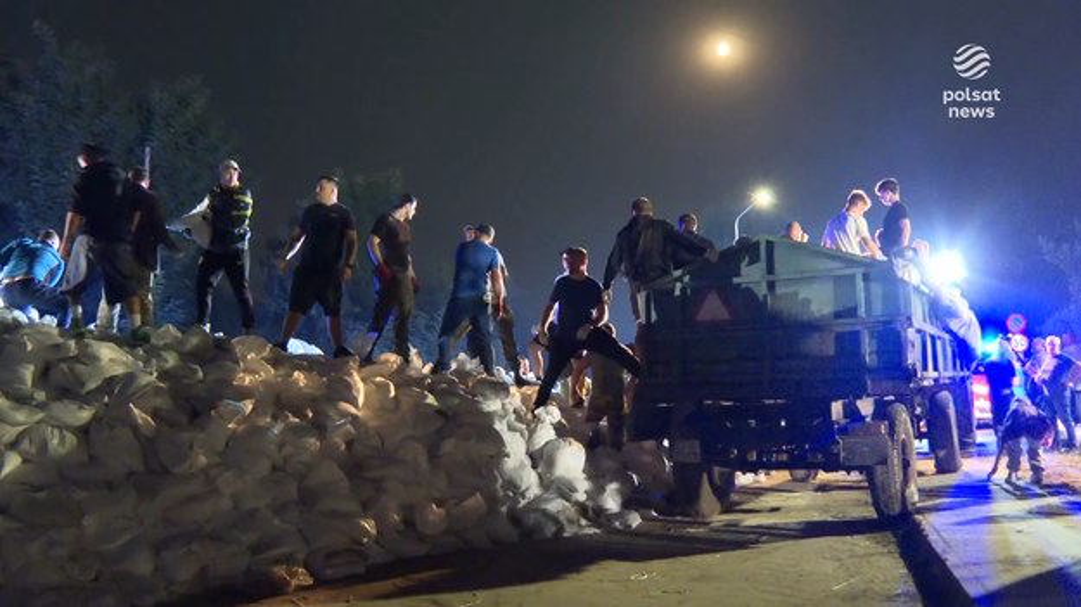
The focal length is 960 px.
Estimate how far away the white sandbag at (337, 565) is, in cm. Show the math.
Edge pixels: (305, 565), (368, 559)
Real span ≈ 35.6 cm
Apparent span = √((368 - 305)² + (565 - 559)²) = 63 px
Depth = focal length · real span / apparent span = 960 · 35.6 / 63 = 542.5 cm
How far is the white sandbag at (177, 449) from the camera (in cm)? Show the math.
Edge pixels: (155, 452), (204, 452)
Real span ≈ 25.8 cm
Apparent span = 204 - 155 = 49 px
Depth = focal length · real span / apparent span = 960 · 25.8 / 49 = 505.5 cm
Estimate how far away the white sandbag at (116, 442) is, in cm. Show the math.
Edge pixels: (89, 449), (143, 449)
Real span ≈ 27.6 cm
Apparent span = 143 - 89 = 54 px
Depth = focal length · real span / apparent span = 960 · 27.6 / 54 = 490.7 cm
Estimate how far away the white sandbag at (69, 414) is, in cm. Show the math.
Edge pixels: (45, 407), (92, 418)
Real span ≈ 24.2 cm
Apparent span = √((92 - 45)² + (418 - 407)²) = 48 px
Depth = focal length · real span / apparent span = 960 · 24.2 / 48 = 484.0 cm
